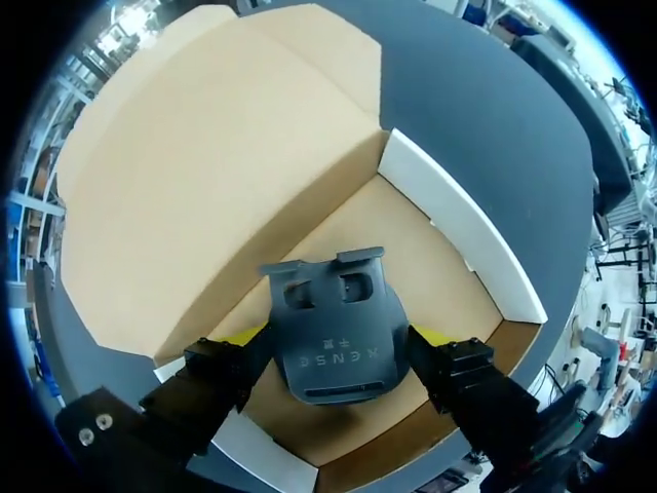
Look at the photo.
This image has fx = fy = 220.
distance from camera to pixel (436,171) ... 9 cm
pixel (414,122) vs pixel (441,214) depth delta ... 2 cm
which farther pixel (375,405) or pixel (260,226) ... Pixel (375,405)
